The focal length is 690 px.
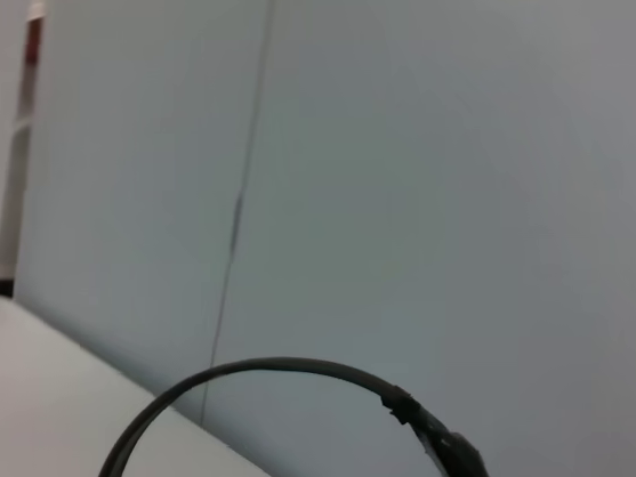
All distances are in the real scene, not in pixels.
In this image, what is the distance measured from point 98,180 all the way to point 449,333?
17.97 inches

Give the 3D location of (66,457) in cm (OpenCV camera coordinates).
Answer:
(-17.9, 15.6, 49.4)

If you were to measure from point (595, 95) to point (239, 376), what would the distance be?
356 mm

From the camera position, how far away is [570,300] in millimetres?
391

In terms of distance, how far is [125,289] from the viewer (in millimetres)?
709

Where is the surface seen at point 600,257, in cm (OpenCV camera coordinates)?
(15.3, 1.0, 38.1)

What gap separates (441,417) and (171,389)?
0.921 ft

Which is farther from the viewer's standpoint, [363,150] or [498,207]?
[363,150]

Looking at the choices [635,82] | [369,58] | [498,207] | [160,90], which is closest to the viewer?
[635,82]

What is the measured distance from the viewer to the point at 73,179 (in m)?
0.778

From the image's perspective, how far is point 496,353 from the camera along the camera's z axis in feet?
1.384

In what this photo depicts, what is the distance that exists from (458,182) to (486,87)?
60 millimetres

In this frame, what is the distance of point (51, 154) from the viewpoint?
812mm

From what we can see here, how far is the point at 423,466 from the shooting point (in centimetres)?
45.6

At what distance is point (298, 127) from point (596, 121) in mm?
234

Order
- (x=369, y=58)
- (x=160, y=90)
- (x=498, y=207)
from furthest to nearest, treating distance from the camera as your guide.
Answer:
(x=160, y=90) → (x=369, y=58) → (x=498, y=207)

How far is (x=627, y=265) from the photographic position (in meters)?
0.371

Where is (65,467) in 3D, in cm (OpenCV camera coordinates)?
(-17.5, 15.9, 47.9)

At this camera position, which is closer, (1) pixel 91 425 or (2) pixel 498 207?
(2) pixel 498 207

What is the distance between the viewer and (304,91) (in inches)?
21.31

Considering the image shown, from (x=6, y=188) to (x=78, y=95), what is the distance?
0.480 feet

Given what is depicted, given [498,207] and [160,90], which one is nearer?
[498,207]

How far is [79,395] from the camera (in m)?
0.603
